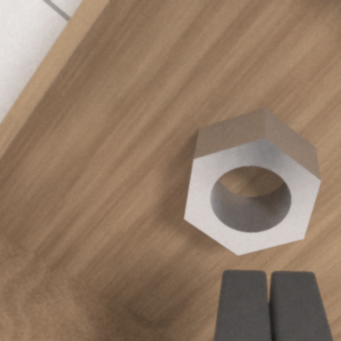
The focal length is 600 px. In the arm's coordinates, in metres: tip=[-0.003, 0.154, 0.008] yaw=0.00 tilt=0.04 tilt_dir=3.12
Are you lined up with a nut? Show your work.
Nut: pixel (252, 214)
Spot straight below the gripper: (265, 190)
Gap right in the picture ≈ -0.004 m
Gap up in the picture ≈ -0.003 m
Picture right, in the arm's axes = (cos(yaw), sin(yaw)) = (cos(0.00), sin(0.00)) = (1.000, 0.000)
Picture up, in the arm's axes = (-sin(yaw), cos(yaw)) = (0.000, 1.000)
Move = gap right · picture right + gap up · picture up = -0.004 · (1.000, 0.000) + (-0.003) · (0.000, 1.000) = (-0.004, -0.003) m
New position = tip + move = (-0.003, 0.154) + (-0.004, -0.003) = (-0.007, 0.151) m
Distance to move = √((-0.004)² + (-0.003)²) = 0.005 m
Lined up (within 0.02 m)? 0.005 < 0.02, so yes
